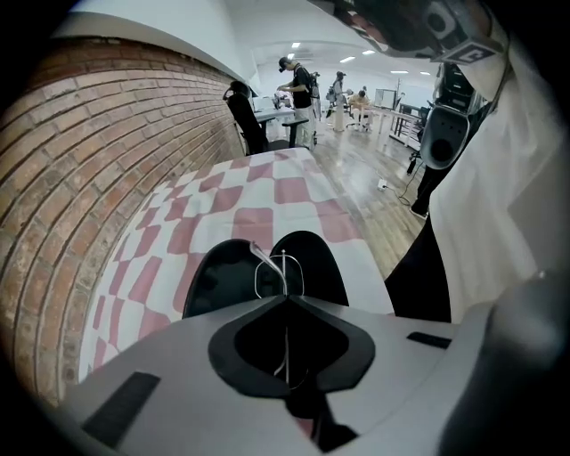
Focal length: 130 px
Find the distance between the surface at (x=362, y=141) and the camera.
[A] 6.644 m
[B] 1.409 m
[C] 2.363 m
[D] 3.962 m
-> [C] 2.363 m
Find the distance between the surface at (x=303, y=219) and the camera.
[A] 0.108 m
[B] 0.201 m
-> [B] 0.201 m
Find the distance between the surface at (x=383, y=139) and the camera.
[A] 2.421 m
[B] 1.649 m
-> [A] 2.421 m
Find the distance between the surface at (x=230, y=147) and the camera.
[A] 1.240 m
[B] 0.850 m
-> [A] 1.240 m
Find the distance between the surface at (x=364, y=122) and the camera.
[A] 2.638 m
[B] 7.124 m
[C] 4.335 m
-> [A] 2.638 m
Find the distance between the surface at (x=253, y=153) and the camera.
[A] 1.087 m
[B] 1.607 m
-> [A] 1.087 m
